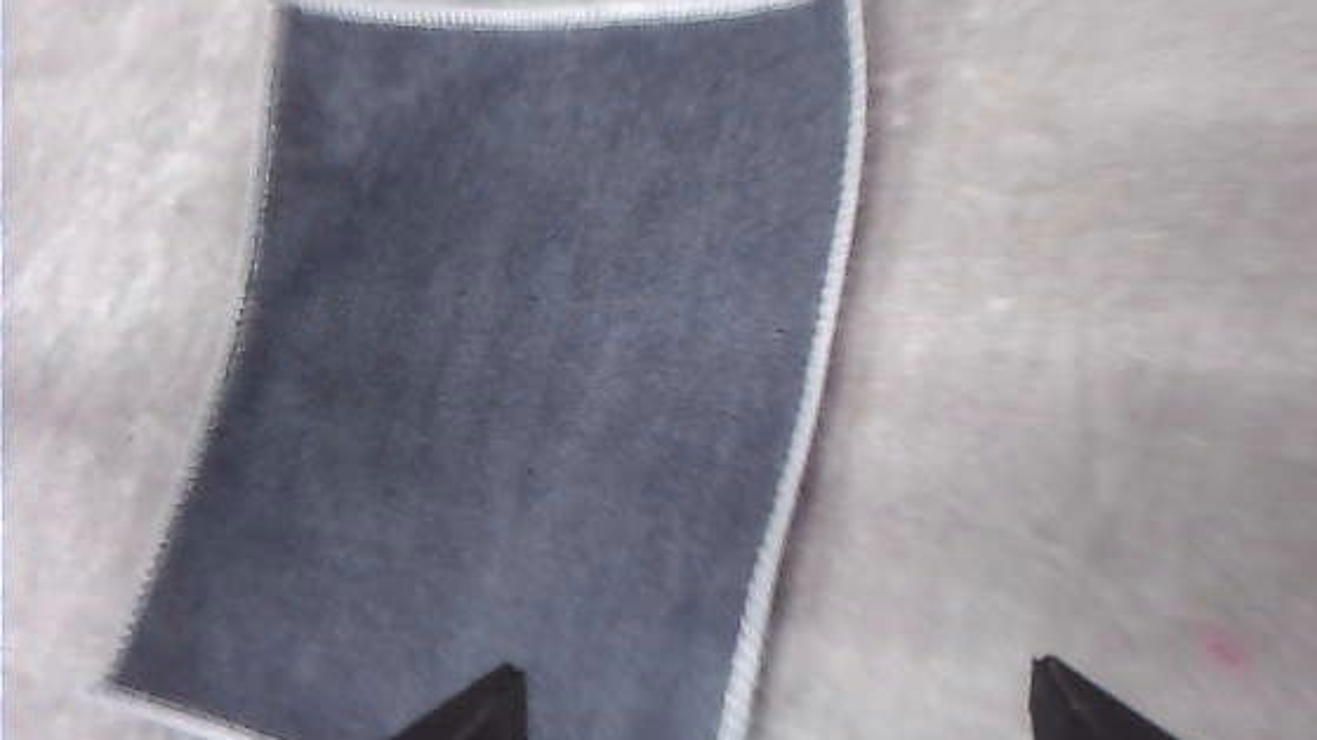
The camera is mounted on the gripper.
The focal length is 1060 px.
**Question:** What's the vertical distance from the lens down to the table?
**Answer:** It's 24.3 cm up.

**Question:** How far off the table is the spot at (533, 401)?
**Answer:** Its height is 0.0 cm.

